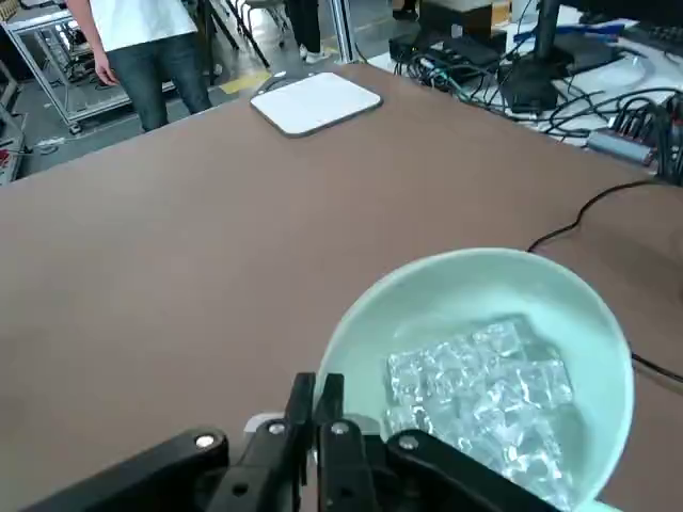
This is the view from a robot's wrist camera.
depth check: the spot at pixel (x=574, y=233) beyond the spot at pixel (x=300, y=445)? Yes
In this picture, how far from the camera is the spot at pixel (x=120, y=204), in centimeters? 78.9 cm
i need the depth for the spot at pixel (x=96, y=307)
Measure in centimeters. 57.6 cm
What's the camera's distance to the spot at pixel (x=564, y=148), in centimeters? 67.3 cm
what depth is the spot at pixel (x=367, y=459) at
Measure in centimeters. 10.0 cm
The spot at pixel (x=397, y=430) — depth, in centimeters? 17.8 cm
